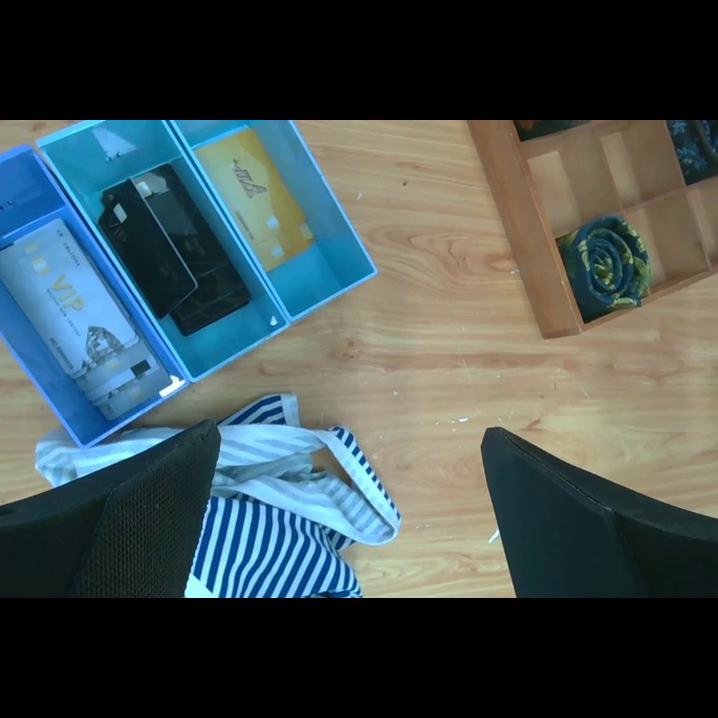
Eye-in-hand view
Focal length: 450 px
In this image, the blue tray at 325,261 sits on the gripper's left.
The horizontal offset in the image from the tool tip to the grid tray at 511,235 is 5.7 inches right.
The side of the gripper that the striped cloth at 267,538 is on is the left.
